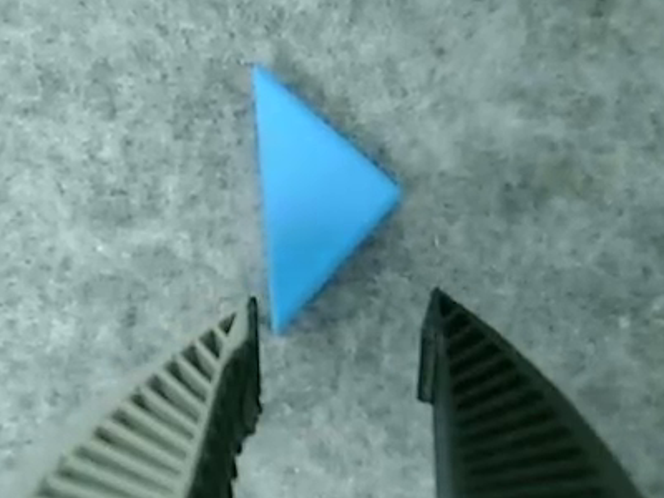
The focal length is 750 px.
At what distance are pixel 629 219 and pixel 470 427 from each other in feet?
0.192

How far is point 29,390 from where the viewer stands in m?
0.137

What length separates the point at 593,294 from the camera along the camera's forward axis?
0.136 m

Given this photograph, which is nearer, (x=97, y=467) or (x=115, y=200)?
(x=97, y=467)

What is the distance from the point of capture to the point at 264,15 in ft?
0.431

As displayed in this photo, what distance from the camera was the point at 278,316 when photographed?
129 millimetres

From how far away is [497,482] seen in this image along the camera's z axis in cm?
8.8

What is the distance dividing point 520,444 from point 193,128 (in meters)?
0.076

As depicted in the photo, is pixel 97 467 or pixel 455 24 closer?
pixel 97 467

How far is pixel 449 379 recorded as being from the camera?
10.6 cm

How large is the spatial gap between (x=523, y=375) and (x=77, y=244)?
7.9 cm

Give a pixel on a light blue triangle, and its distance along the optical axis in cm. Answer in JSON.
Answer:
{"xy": [311, 193], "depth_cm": 12.6}

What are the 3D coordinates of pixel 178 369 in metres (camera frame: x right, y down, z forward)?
(-0.021, 0.017, 0.106)

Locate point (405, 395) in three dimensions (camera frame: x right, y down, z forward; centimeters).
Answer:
(1.3, 2.6, 13.7)

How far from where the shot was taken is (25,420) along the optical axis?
0.137 m

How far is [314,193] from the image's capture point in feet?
0.412

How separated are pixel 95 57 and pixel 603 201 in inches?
3.66
